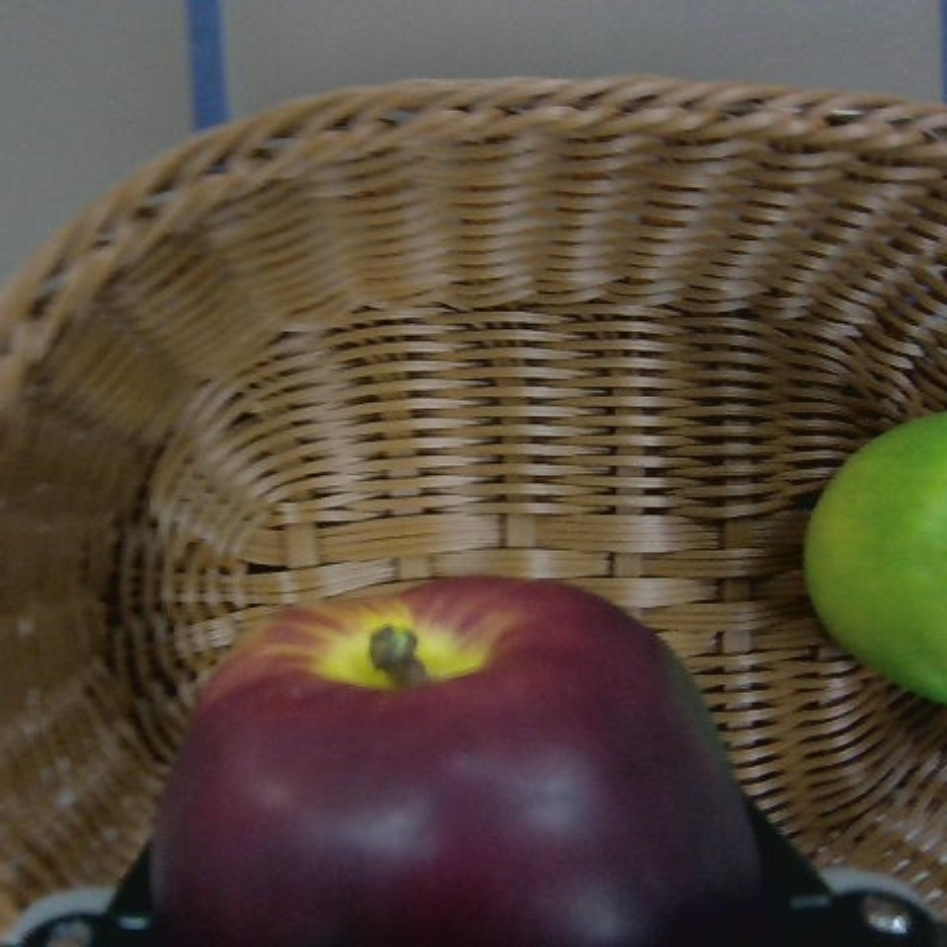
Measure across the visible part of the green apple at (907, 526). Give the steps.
Actual size ≈ 6.4 cm
Endpoints: (907, 423), (907, 689)
Apparent size = 689 - 423 = 266 px
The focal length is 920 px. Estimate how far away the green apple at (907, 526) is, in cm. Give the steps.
Distance from the camera = focal length · actual size / apparent size = 920 · 6.4 / 266 = 22.1 cm
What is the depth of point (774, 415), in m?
0.247
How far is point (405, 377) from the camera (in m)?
0.234
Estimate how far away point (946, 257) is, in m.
0.218
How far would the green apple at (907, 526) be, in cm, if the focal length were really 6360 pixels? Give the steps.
Distance from the camera = focal length · actual size / apparent size = 6360 · 6.4 / 266 = 153.0 cm
